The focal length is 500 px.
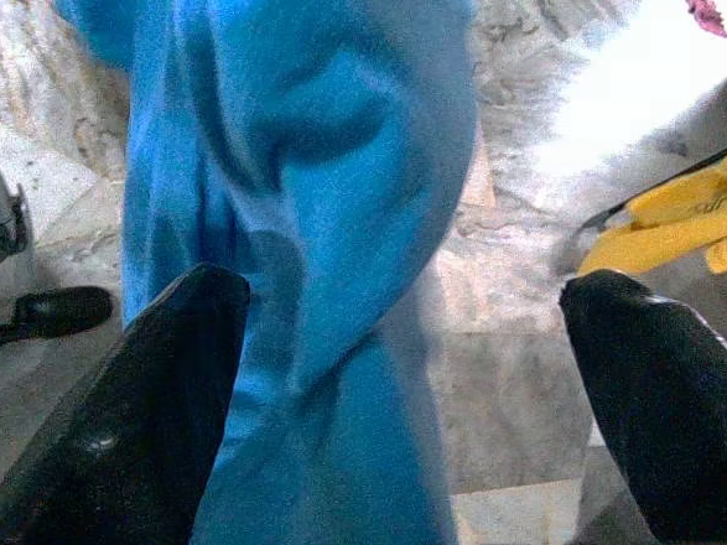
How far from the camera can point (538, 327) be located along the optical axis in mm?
1047

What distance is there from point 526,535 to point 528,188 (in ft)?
2.412

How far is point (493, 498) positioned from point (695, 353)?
3.023 feet

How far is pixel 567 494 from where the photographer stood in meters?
0.941

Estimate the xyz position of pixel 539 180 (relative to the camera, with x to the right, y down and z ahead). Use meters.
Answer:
(0.426, -0.224, 1.205)

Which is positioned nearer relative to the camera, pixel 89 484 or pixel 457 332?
pixel 89 484

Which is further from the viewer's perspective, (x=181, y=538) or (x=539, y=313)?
(x=539, y=313)

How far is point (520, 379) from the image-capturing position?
98.5 cm

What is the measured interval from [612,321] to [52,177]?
0.885 m

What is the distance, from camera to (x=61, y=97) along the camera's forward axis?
2.728ft

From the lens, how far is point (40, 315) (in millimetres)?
677

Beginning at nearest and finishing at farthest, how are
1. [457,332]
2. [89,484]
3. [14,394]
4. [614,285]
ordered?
1. [89,484]
2. [614,285]
3. [14,394]
4. [457,332]

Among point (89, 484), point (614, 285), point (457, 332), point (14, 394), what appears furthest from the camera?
point (457, 332)

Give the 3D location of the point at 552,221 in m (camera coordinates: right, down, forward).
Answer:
(0.448, -0.122, 1.177)

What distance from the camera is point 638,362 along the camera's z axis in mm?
76

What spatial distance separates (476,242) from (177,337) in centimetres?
102.0

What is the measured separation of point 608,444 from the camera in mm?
86

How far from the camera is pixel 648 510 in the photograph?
0.073 metres

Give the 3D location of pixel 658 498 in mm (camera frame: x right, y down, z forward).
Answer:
(42, 32, 71)

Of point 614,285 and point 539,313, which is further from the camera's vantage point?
point 539,313

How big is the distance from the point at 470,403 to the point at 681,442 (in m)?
0.901

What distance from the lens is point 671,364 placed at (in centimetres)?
6.8

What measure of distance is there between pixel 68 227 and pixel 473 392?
0.735 meters
